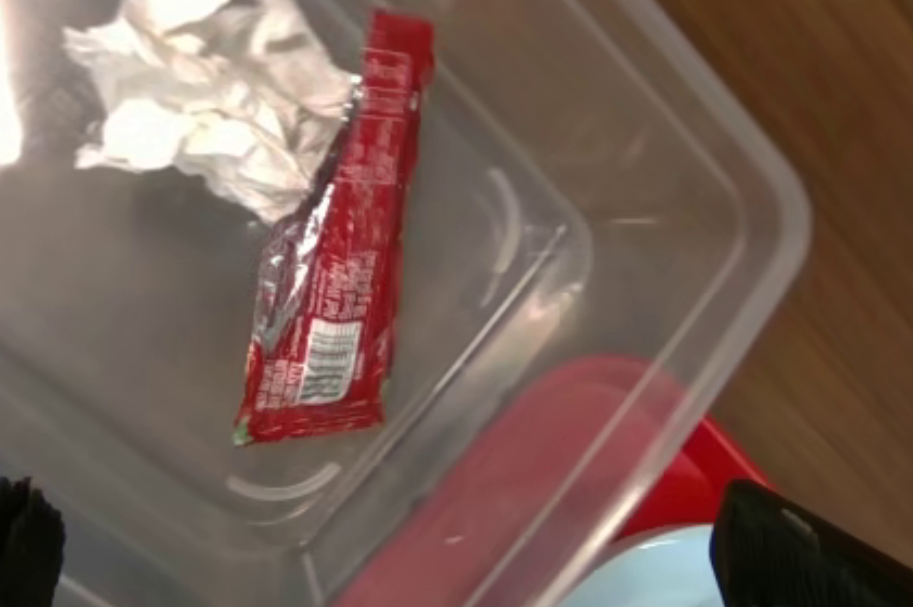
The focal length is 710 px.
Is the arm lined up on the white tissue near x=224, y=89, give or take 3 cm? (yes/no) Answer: No.
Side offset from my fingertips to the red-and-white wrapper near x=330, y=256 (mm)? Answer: Left: 16 mm.
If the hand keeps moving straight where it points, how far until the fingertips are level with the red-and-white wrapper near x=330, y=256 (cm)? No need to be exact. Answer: 12 cm.
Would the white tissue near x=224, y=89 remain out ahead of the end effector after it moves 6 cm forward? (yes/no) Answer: Yes.
